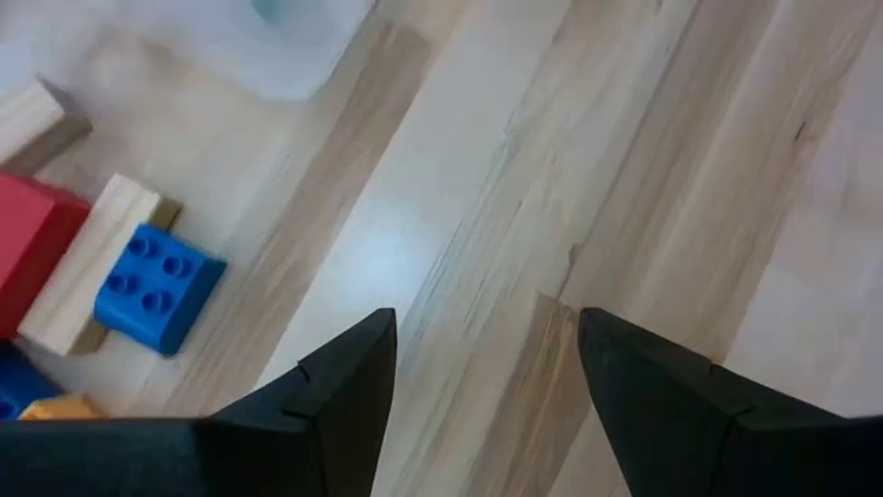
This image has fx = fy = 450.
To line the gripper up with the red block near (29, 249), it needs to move 17.2 centimetres left.
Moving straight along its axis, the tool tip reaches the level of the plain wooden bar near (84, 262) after 7.4 centimetres.
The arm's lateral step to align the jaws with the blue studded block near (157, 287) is 12.6 centimetres left.
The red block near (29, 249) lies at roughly 17.1 centimetres from the camera.
